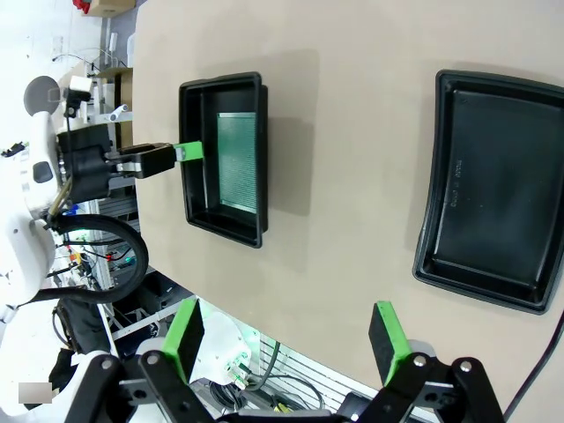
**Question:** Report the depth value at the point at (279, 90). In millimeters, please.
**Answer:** Roughly 360 millimeters.

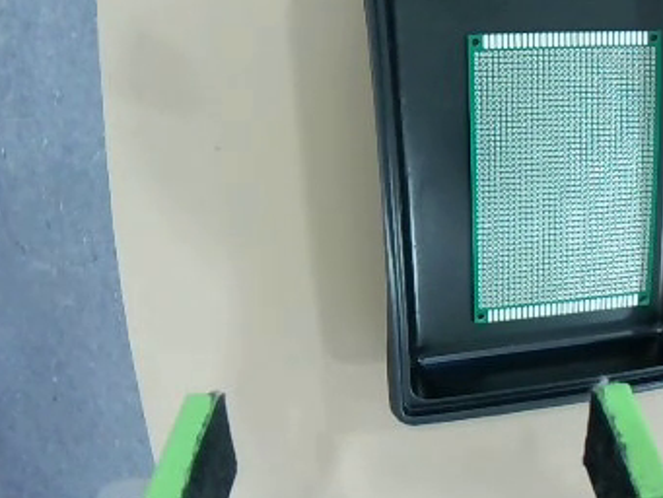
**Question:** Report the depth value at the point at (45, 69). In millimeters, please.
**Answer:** Roughly 1101 millimeters.

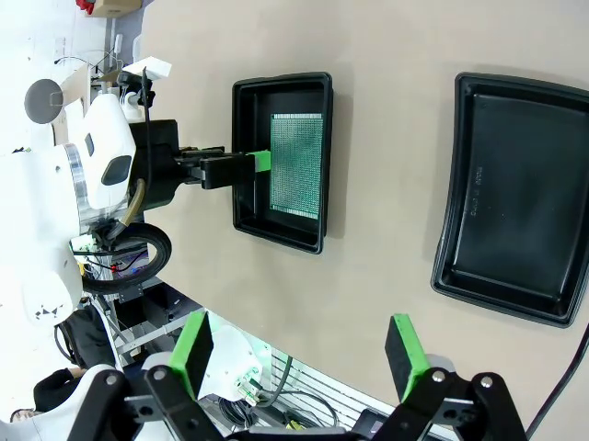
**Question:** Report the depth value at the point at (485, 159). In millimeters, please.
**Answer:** Roughly 248 millimeters.

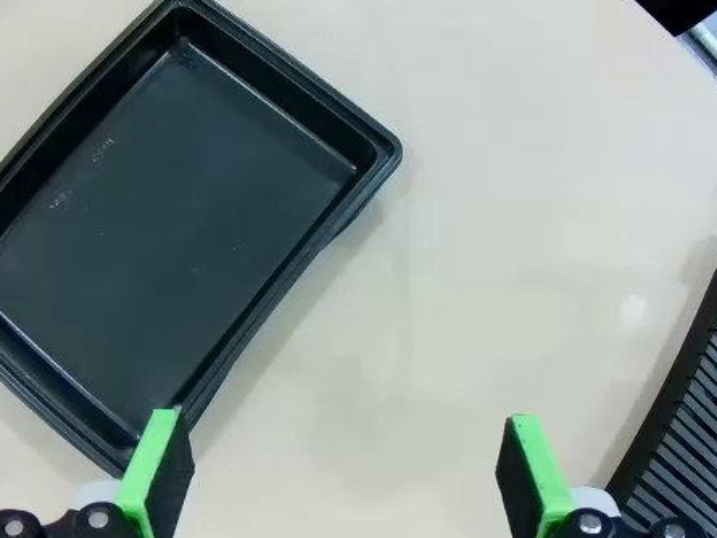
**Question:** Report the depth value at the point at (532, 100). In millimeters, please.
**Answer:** Roughly 304 millimeters.

